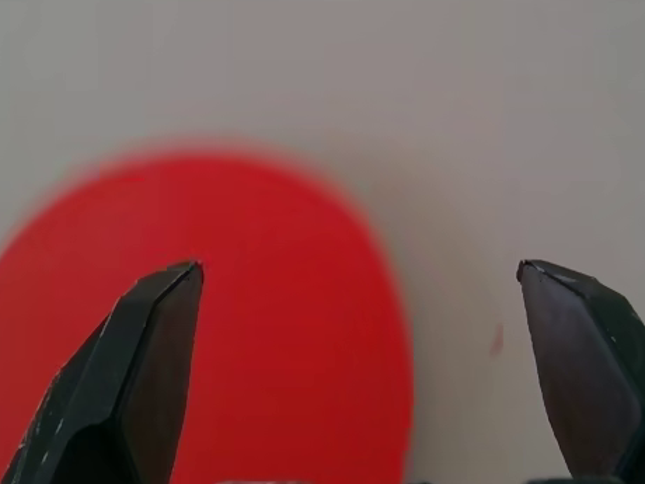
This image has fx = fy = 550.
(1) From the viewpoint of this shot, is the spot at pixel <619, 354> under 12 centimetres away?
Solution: Yep.
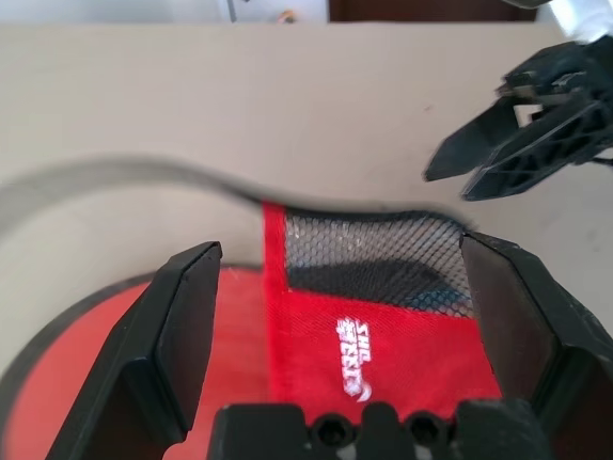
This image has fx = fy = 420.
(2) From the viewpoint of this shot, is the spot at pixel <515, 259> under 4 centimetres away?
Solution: Nope.
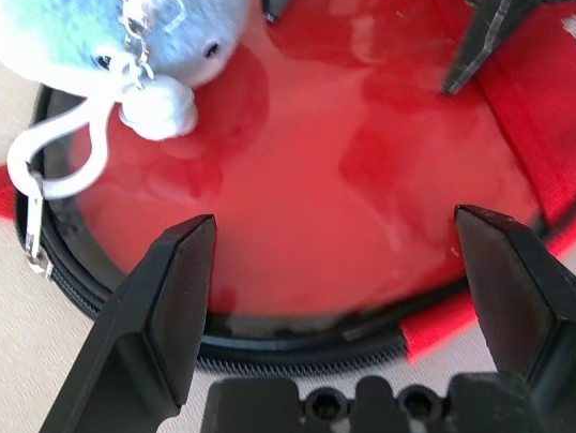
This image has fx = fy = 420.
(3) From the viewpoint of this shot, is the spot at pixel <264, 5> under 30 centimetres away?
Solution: Yep.
